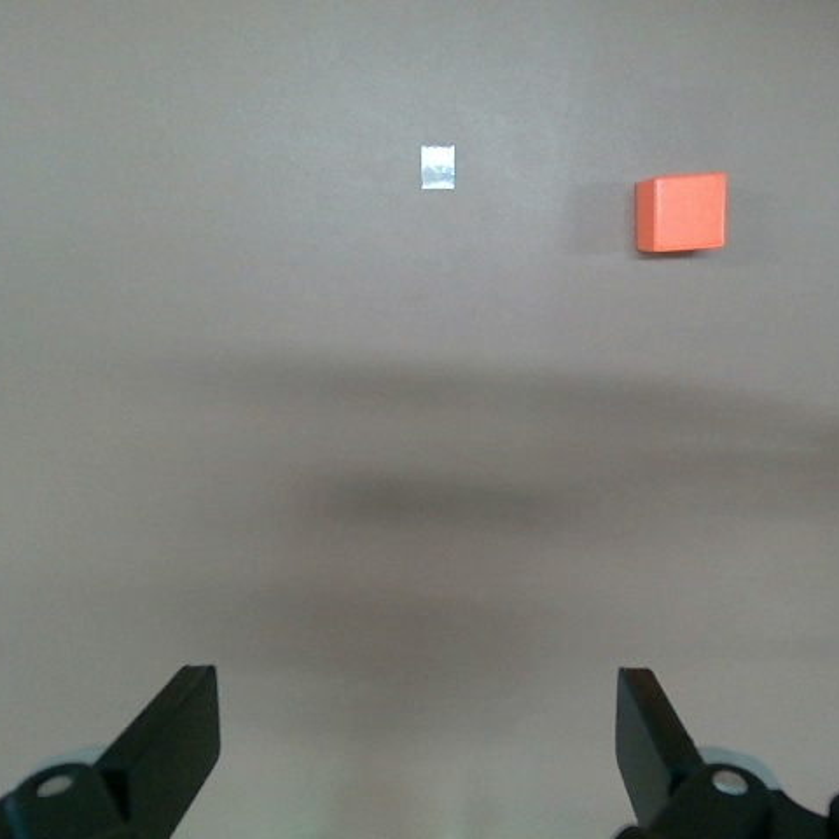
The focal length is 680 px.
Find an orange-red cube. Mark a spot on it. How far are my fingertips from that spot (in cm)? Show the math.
Where the fingertips would meet: at (419, 683), depth ≈ 16.4 cm
Orange-red cube: at (679, 208), depth ≈ 46.4 cm
Ahead = object depth - fingertip depth = 46.4 - 16.4 = 30.0 cm
Right of the fingertips ≈ 16.0 cm
Down from the fingertips ≈ -21.2 cm
Straight-line distance = √(ahead² + right² + down²) = √(30.0² + 16.0² + (-21.2)²) = 40.1 cm
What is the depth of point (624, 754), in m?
0.140
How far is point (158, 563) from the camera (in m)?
0.573
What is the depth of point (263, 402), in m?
0.538
